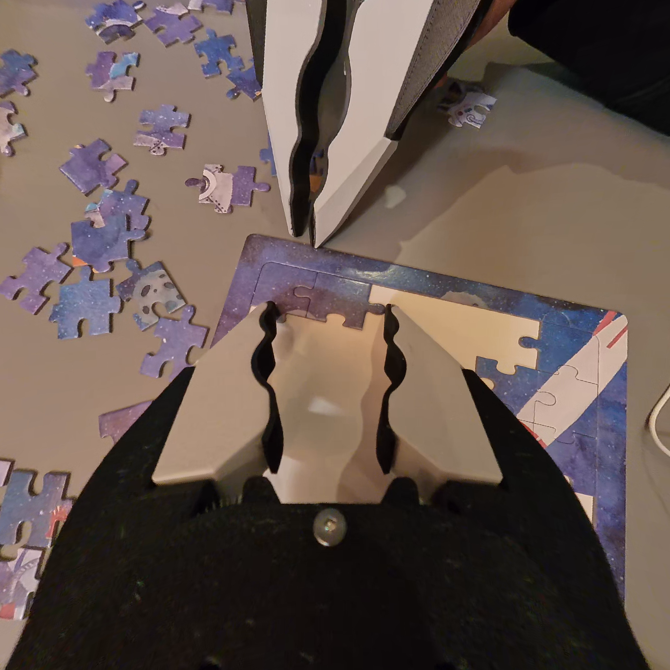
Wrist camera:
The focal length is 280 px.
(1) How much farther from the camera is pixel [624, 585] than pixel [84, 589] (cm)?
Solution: Close to 8cm.
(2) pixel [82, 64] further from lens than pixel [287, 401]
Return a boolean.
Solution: True
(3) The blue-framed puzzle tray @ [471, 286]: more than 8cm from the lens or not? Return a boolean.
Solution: True
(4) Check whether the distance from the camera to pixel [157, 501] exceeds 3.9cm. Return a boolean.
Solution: True
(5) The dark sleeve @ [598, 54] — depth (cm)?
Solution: Close to 16cm.
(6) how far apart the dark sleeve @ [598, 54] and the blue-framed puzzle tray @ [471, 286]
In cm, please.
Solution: Close to 15cm.
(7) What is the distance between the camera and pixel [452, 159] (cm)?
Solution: Depth: 18cm.
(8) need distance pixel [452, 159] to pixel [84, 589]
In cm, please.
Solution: approx 23cm
